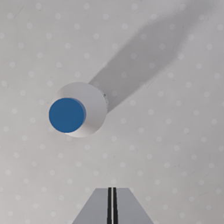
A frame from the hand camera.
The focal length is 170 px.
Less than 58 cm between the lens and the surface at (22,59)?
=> Yes.
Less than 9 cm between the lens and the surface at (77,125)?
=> No.
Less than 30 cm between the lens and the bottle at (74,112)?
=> Yes.
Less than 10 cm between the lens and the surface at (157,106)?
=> No.
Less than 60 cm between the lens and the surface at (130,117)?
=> Yes.
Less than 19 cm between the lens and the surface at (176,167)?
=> No.
